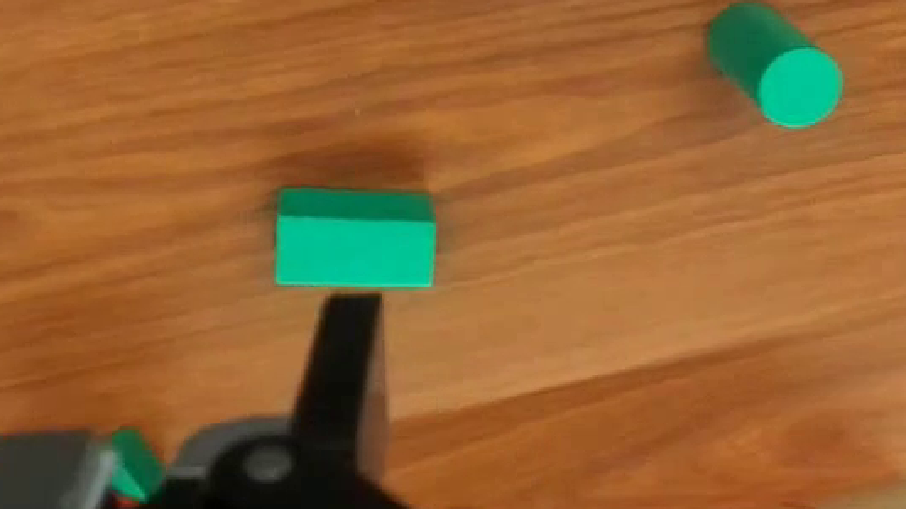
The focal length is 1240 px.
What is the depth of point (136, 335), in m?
0.502
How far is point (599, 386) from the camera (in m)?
0.545
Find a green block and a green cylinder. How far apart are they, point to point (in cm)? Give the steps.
Green block: pixel (355, 237), depth ≈ 46.8 cm
Green cylinder: pixel (768, 60), depth ≈ 43.7 cm
Difference in the image plane ≈ 16.2 cm
Depth difference = 46.8 - 43.7 = 3.1 cm
Distance = sqrt(difference in the image plane^2 + depth difference^2) = sqrt(16.2^2 + 3.1^2) = 16.5 cm
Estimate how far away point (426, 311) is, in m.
0.516
